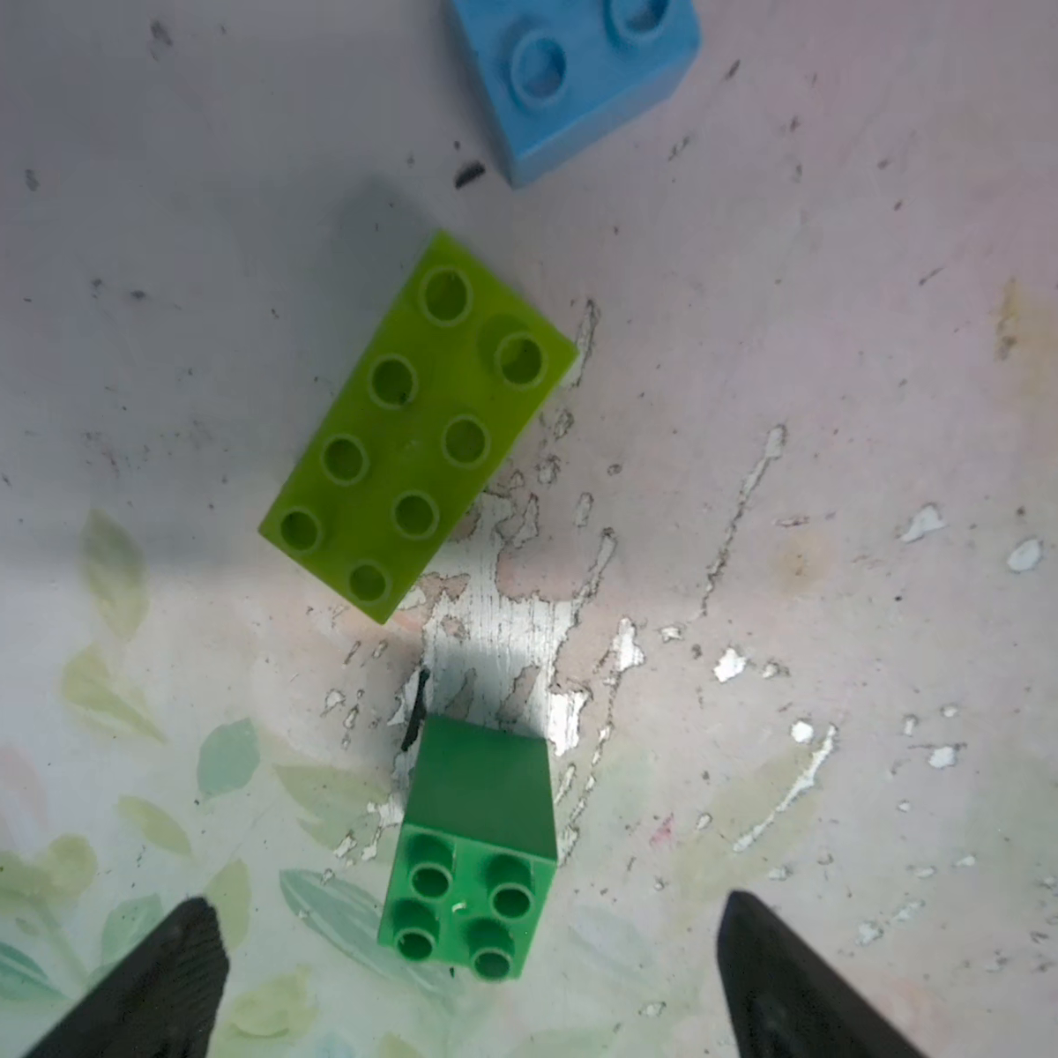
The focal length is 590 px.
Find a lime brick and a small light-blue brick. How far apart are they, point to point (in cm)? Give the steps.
Lime brick: pixel (464, 361), depth ≈ 10.7 cm
Small light-blue brick: pixel (629, 53), depth ≈ 9.1 cm
Difference across the image ≈ 4.7 cm
Depth difference = 10.7 - 9.1 = 1.6 cm
Straight-line distance = sqrt(difference across the image^2 + depth difference^2) = sqrt(4.7^2 + 1.6^2) = 5.0 cm
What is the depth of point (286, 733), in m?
0.157
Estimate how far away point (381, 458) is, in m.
0.113
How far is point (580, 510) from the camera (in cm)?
13.2
